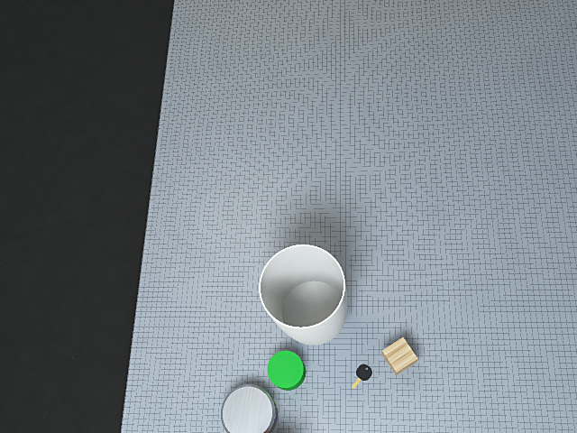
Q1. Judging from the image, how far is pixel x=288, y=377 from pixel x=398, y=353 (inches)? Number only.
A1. 6.8

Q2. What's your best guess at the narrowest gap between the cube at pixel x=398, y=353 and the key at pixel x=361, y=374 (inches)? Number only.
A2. 1.0

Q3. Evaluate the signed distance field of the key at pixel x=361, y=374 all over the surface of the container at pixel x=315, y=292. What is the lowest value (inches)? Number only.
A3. 2.3

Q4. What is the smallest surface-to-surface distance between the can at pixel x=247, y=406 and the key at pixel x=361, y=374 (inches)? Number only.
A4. 4.7

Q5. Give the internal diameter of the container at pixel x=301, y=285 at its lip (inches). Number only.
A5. 4.6

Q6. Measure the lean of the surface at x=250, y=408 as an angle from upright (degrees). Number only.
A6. 90

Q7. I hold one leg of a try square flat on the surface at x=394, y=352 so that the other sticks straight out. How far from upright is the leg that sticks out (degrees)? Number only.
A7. 0

